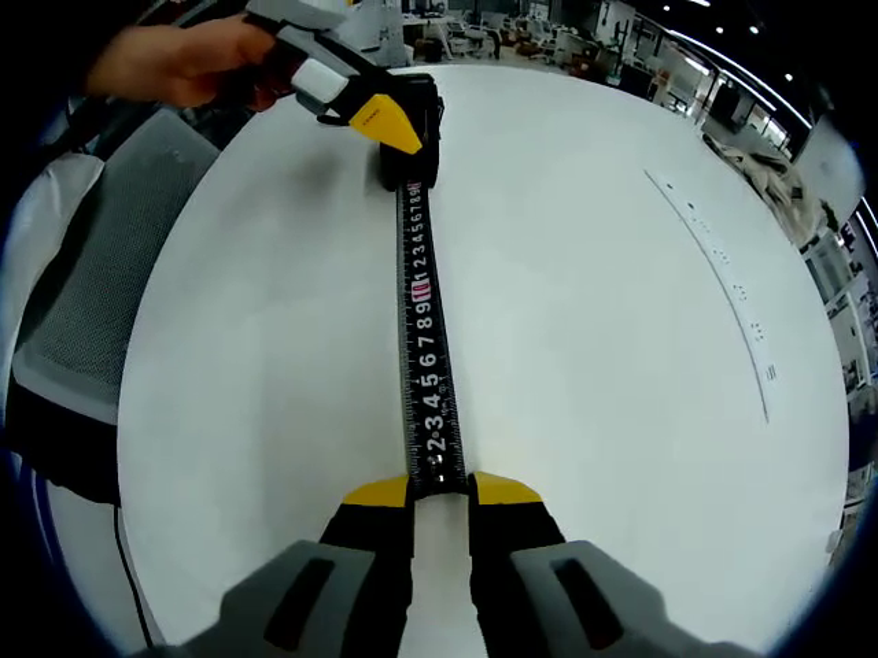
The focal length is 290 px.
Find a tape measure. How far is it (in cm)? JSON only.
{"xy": [436, 472], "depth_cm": 11.3}
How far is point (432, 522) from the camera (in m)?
0.118
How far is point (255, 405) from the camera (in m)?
0.140
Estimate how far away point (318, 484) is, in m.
0.124
